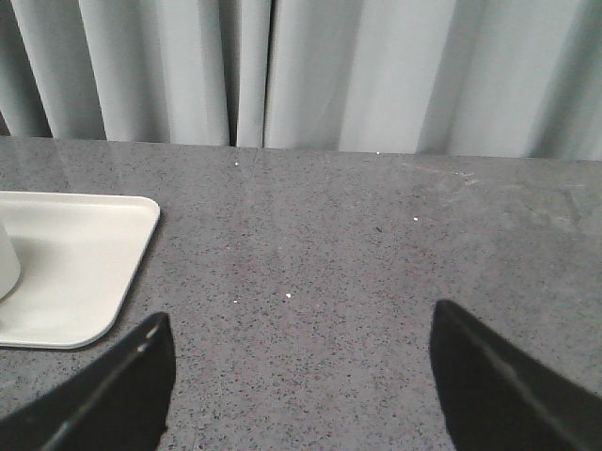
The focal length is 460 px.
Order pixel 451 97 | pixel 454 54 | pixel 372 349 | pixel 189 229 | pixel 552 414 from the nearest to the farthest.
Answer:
pixel 552 414, pixel 372 349, pixel 189 229, pixel 454 54, pixel 451 97

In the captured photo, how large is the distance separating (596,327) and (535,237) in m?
0.137

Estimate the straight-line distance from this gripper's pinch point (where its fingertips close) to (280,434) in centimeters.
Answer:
27.6

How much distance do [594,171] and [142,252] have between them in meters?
0.642

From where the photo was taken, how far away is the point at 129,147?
698 millimetres

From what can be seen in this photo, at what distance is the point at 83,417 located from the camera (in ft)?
0.230

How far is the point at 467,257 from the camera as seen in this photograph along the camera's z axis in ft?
1.721

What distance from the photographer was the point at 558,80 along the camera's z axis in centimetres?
65.5

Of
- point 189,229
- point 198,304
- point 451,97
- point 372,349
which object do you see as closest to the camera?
point 372,349

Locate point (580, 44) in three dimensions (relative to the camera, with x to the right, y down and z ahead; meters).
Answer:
(0.383, -0.230, 0.632)

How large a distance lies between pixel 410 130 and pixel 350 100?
101 millimetres

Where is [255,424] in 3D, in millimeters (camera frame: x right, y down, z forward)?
(-33, 163, 362)

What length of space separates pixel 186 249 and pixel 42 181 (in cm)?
24.8

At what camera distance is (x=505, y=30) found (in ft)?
2.045

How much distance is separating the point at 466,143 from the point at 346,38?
25.3 cm

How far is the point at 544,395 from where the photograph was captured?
0.073 metres

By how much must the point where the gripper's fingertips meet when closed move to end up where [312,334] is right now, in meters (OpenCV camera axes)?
(0.011, 0.079, 0.315)

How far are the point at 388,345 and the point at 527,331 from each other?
5.40 inches

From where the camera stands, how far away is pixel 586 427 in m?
0.063

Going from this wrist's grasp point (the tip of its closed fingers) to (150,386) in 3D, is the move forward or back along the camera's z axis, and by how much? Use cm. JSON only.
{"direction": "back", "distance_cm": 2.2}

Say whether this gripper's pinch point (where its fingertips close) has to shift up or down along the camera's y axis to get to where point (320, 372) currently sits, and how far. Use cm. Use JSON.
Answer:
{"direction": "down", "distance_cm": 10.4}

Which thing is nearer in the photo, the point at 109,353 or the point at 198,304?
the point at 109,353

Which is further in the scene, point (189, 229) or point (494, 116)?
point (494, 116)

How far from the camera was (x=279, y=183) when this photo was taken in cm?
63.3

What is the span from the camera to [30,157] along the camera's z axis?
663 mm

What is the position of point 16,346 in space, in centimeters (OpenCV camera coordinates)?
(-24.5, 11.4, 40.6)
